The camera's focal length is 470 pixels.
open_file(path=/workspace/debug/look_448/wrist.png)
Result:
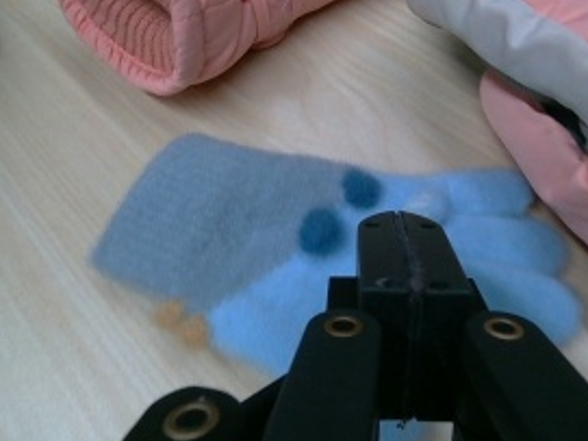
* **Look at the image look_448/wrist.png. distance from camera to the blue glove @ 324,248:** 13.9 centimeters
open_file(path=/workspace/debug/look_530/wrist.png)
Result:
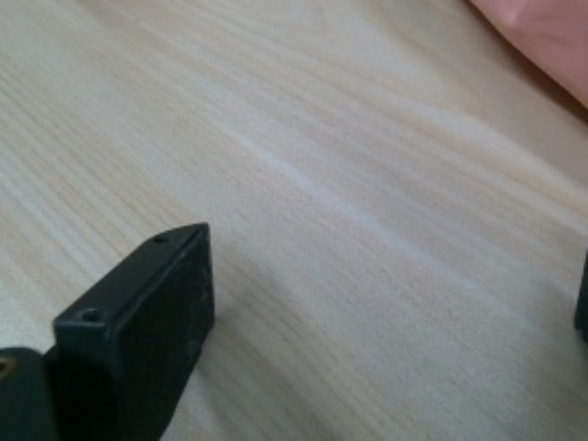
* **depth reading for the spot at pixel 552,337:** 9.7 centimeters
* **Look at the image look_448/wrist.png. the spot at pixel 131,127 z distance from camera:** 18.8 centimeters
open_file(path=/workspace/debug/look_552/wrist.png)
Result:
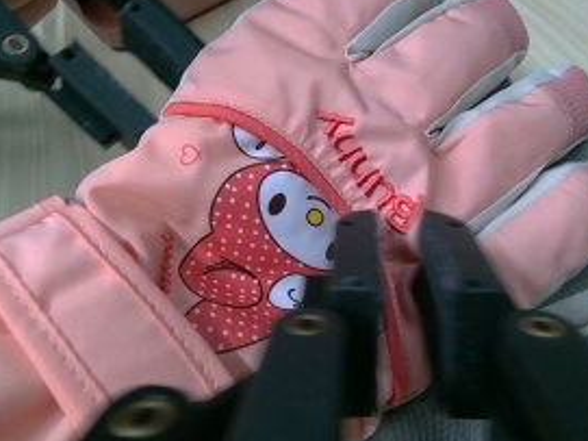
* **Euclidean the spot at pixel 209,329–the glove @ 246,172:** 3.4 centimeters
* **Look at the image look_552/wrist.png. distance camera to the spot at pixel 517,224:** 9.8 centimeters
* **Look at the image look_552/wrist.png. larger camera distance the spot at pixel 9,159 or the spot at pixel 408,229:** the spot at pixel 9,159
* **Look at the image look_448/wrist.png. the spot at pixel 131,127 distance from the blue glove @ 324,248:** 9.7 centimeters
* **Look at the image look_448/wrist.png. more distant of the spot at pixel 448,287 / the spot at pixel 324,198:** the spot at pixel 324,198
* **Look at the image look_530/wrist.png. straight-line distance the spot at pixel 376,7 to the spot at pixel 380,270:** 9.2 centimeters
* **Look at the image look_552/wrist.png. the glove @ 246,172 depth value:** 10.1 centimeters
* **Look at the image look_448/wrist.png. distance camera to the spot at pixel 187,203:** 15.0 centimeters
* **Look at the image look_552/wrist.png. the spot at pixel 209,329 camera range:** 10.1 centimeters
